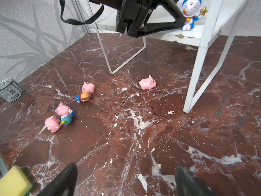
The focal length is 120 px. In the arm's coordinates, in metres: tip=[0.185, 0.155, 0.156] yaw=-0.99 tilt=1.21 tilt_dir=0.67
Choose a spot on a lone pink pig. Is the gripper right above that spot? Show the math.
Lone pink pig: pixel (147, 83)
Where the gripper would land: (143, 192)
Gap right in the picture ~ 0.044 m
Gap up in the picture ~ 0.238 m
Picture right, in the arm's axes = (cos(yaw), sin(yaw)) = (cos(-0.99), sin(-0.99)) = (0.549, -0.836)
Picture up, in the arm's axes = (-sin(yaw), cos(yaw)) = (0.836, 0.549)
Move = gap right * picture right + gap up * picture up = 0.044 * (0.549, -0.836) + 0.238 * (0.836, 0.549) = (0.223, 0.094) m
New position = tip + move = (0.185, 0.155) + (0.223, 0.094) = (0.408, 0.249) m
Length of the move = sqrt(0.223**2 + 0.094**2) = 0.242 m
Lined up (within 0.02 m)? 0.242 >= 0.02, so no
